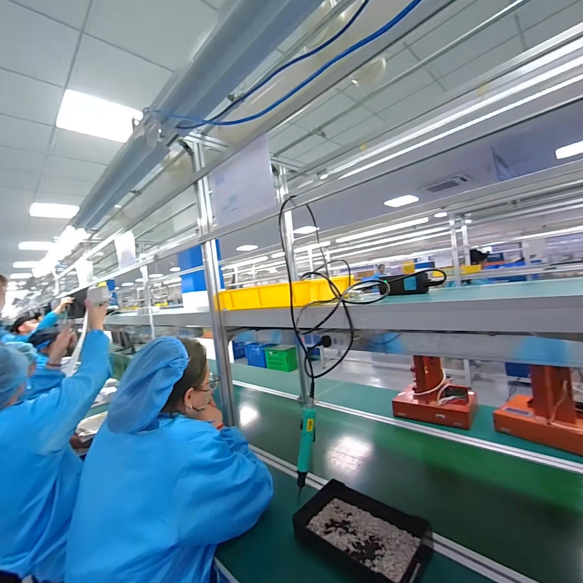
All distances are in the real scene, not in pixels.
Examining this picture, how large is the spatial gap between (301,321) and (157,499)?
0.519 m

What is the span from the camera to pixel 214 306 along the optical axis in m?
1.130

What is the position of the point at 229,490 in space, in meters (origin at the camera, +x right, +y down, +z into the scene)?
(-0.140, 0.450, 0.667)

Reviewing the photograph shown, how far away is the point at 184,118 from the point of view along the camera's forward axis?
82.0 cm

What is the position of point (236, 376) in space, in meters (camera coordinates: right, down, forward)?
(-0.480, 0.741, 2.561)

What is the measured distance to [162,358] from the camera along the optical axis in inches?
26.65

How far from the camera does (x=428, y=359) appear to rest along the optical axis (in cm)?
112.5

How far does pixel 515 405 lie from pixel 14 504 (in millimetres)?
1607

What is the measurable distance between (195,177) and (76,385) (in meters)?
0.838

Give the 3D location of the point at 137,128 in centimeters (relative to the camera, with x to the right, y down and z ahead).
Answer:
(-51.3, -53.9, 98.3)

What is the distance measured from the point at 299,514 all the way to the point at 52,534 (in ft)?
2.488

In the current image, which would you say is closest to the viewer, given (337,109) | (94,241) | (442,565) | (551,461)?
(442,565)

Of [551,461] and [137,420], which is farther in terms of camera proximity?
[551,461]

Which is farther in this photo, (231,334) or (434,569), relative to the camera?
(231,334)

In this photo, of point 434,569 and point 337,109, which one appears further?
point 337,109

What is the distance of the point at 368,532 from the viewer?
656mm

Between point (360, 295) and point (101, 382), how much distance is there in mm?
971

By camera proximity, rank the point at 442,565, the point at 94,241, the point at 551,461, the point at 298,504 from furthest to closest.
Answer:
the point at 94,241 > the point at 551,461 > the point at 298,504 > the point at 442,565

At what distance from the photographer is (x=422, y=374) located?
1137 mm

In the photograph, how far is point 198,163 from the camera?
113.1 centimetres

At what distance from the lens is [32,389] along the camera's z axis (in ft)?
3.826

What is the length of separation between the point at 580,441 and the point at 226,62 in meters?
1.354

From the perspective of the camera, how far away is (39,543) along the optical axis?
0.830 meters
